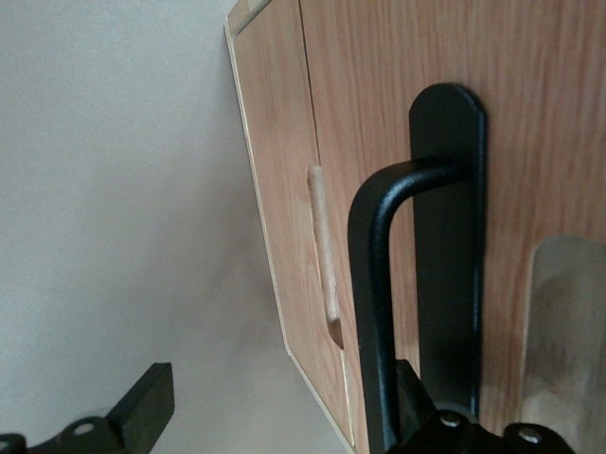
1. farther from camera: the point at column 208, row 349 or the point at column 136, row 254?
the point at column 208, row 349
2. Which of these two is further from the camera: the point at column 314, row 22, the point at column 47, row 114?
the point at column 47, row 114
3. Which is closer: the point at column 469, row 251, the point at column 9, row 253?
the point at column 469, row 251
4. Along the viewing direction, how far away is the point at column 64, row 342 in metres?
0.33 m
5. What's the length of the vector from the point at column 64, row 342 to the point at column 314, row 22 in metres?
0.33 m
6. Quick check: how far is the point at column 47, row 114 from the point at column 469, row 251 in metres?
0.31 m
